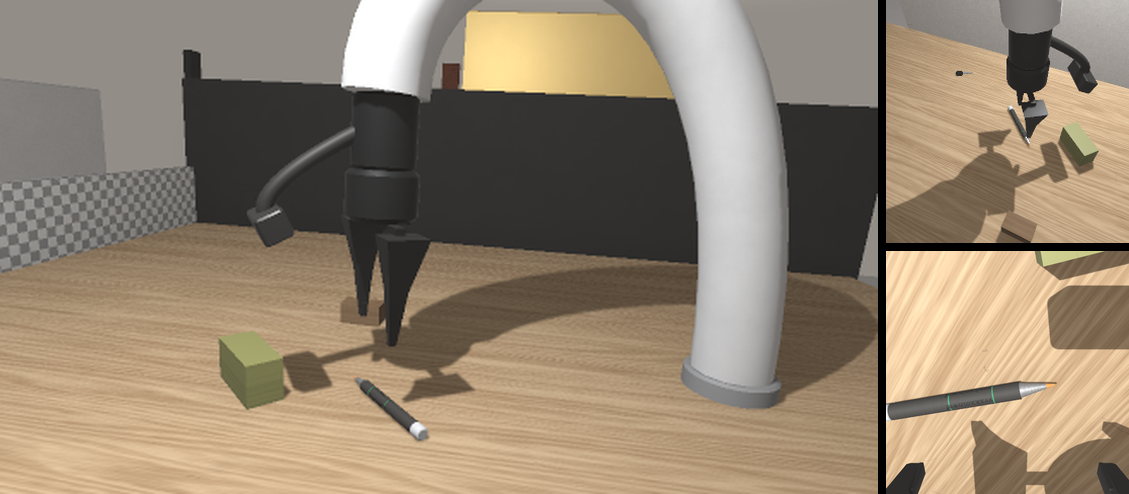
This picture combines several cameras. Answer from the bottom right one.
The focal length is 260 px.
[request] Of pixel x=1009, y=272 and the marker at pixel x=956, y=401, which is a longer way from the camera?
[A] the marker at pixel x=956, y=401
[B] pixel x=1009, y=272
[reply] A
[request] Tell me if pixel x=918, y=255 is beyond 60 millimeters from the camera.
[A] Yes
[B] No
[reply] A
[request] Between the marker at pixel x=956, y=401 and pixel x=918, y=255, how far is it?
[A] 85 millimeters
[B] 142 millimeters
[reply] A
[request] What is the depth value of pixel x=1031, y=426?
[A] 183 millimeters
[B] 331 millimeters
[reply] A
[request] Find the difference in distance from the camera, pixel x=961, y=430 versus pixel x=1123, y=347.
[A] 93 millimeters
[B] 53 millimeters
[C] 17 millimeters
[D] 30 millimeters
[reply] D
